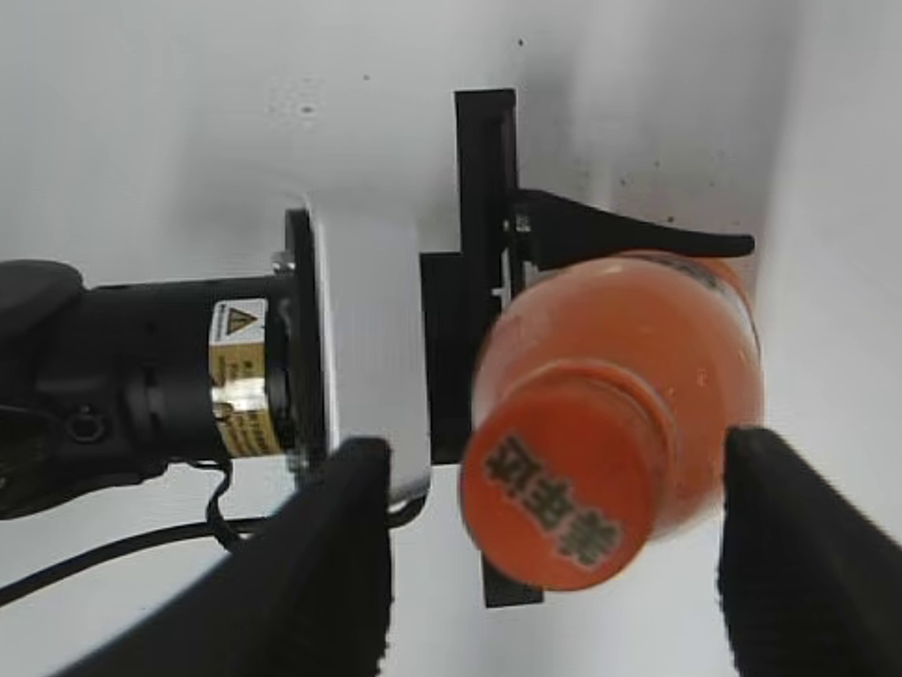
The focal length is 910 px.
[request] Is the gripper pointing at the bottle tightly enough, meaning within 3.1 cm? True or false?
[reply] true
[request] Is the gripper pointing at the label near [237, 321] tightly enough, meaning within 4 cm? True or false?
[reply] false
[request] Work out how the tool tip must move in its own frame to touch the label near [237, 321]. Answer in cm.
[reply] 8.4 to the left, 3.3 down, 12.6 forward
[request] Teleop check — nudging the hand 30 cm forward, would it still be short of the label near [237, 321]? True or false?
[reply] false
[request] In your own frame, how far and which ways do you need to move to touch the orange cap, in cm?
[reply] 0.1 to the right, 0.6 up, 0.0 forward
